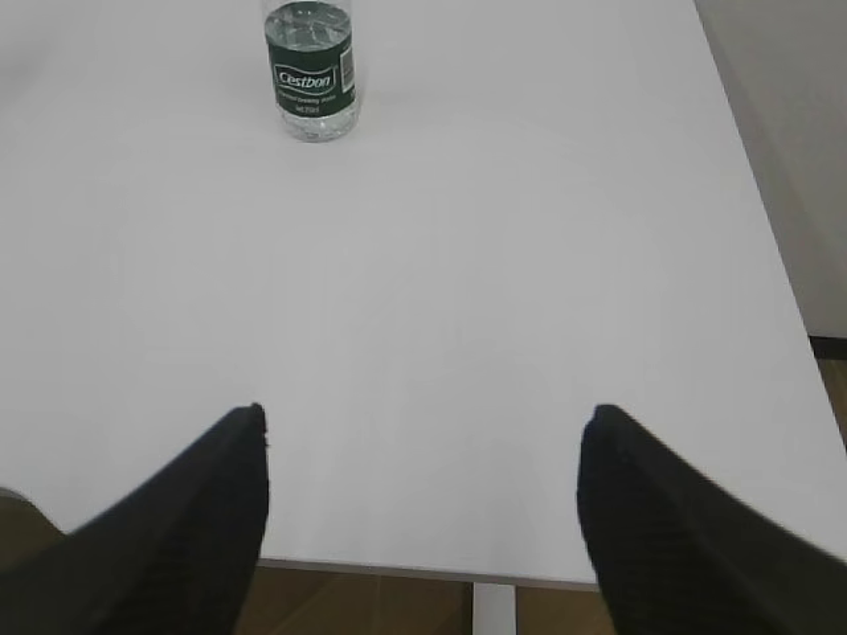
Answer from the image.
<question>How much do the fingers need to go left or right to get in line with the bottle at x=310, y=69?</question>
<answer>65 mm to the left</answer>
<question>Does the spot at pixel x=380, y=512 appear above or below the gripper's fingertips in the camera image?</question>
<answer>below</answer>
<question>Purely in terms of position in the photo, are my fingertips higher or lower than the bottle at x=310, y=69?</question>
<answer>lower</answer>
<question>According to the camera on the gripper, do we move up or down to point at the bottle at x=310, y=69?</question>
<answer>up</answer>
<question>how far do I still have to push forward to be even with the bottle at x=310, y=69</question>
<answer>~350 mm</answer>
